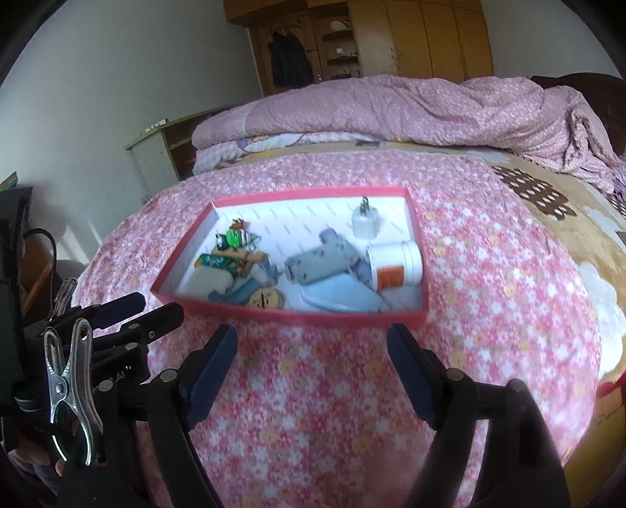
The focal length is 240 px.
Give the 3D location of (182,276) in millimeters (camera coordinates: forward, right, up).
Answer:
(279, -169, -18)

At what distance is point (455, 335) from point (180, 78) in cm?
249.6

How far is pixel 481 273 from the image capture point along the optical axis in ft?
0.651

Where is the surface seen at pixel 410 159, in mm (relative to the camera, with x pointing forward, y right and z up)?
(453, 208, 221)

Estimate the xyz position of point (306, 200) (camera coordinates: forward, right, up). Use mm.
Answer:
(312, -9, 83)

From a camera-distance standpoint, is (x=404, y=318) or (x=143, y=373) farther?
(x=404, y=318)

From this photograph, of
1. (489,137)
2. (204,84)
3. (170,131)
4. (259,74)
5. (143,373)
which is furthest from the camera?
(259,74)

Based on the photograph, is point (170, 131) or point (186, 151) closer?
point (170, 131)

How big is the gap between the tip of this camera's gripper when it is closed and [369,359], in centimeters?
7.5

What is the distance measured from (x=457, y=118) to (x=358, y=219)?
21.92 inches

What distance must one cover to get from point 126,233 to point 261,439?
1.672ft

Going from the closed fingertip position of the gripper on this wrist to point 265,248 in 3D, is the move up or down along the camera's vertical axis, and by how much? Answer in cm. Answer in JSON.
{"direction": "up", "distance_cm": 5.4}

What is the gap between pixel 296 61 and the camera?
7.850 ft

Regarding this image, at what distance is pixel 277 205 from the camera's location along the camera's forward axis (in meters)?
0.325

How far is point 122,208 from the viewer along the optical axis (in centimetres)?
119.6

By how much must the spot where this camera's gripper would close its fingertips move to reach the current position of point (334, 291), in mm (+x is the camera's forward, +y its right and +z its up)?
(80, 17, 11)

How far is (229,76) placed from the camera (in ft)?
6.874

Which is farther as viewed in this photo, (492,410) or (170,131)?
(170,131)

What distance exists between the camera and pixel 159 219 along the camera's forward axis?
0.427m

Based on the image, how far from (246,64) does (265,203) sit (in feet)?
11.151

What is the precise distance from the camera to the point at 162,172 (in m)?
1.266

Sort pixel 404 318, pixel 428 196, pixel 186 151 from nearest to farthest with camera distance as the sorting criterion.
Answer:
pixel 404 318
pixel 428 196
pixel 186 151

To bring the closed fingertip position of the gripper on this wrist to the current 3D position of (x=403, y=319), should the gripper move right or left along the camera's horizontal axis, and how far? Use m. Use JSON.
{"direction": "right", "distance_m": 0.067}

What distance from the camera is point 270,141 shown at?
76.5 cm

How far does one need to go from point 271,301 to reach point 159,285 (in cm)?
14.6

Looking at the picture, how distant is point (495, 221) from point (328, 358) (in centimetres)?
23.3

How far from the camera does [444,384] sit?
66mm
